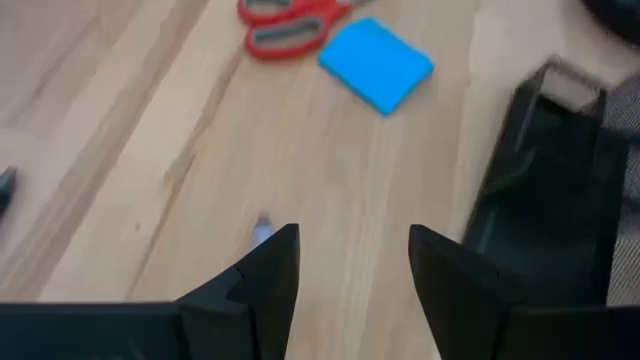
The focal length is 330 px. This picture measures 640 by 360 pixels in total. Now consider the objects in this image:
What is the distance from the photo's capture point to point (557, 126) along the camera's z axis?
0.844 feet

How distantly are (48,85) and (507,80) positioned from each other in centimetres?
37.1

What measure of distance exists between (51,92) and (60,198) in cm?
8.3

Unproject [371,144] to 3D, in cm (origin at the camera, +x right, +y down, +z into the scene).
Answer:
(3.9, -2.9, 25.0)

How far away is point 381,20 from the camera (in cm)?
29.6

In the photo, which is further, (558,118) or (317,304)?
(558,118)

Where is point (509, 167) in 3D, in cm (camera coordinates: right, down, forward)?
(13.3, -1.0, 22.7)

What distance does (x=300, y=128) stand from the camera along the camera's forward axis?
247mm

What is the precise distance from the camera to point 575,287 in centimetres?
22.5

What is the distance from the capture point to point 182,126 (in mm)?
234

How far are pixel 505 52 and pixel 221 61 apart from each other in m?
0.260

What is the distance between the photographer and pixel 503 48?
12.00 inches

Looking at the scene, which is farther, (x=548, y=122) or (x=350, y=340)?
(x=548, y=122)

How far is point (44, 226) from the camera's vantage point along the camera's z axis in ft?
0.648

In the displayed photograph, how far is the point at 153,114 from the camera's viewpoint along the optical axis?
234 millimetres

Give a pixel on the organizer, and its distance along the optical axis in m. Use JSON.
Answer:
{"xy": [560, 190], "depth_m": 0.226}

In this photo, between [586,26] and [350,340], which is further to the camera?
[586,26]

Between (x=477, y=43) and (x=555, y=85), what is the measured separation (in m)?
0.079
